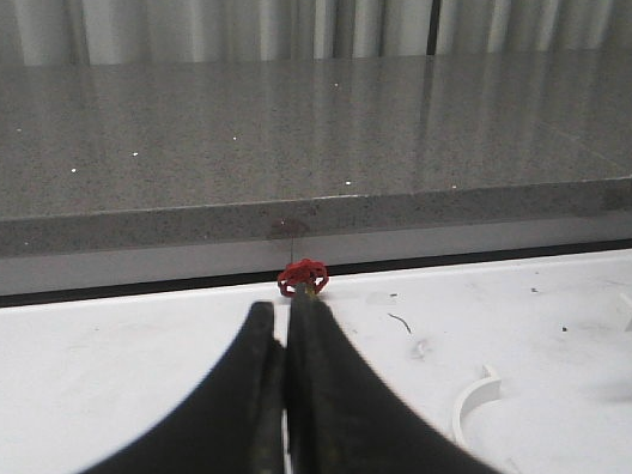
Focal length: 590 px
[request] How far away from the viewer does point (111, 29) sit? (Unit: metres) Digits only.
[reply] 1.065
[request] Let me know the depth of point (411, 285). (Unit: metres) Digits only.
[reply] 0.630
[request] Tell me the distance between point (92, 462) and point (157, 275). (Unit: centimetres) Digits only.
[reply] 22.0
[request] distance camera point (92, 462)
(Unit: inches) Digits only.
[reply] 16.7
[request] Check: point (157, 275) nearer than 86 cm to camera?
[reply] yes
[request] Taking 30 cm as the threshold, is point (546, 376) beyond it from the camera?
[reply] yes
